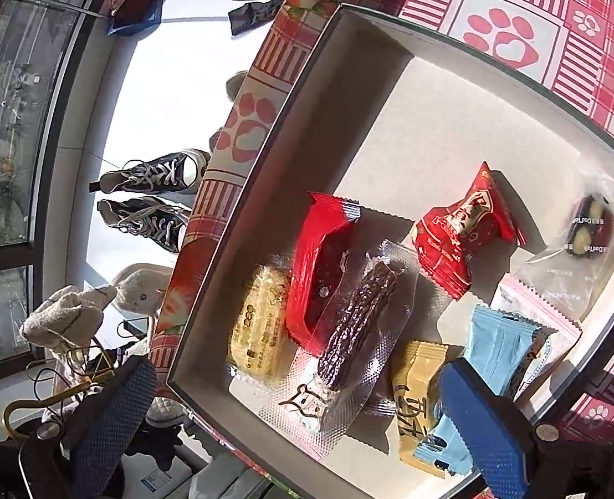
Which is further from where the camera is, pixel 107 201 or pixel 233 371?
pixel 107 201

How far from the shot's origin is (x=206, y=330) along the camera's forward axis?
0.235m

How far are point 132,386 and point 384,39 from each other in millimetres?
204

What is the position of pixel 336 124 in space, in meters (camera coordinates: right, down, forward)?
(0.018, -0.074, 0.192)

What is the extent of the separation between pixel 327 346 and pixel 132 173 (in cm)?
60.4

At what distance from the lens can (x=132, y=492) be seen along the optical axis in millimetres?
841

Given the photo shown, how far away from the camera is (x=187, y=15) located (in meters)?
0.894

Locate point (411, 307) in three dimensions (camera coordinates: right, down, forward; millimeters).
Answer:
(55, 30, 172)

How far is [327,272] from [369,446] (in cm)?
13.1

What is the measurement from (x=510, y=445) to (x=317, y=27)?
0.221m

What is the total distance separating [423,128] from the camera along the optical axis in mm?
173

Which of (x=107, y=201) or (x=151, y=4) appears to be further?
(x=151, y=4)

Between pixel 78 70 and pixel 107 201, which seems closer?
pixel 107 201

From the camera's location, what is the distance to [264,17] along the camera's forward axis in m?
0.773

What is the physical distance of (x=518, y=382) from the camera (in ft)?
0.466

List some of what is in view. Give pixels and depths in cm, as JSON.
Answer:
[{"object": "tray", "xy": [348, 47], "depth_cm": 17.3}, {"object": "brown bar", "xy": [357, 325], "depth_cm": 16.7}]

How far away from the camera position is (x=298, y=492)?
0.199m

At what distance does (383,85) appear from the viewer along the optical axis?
7.00 inches
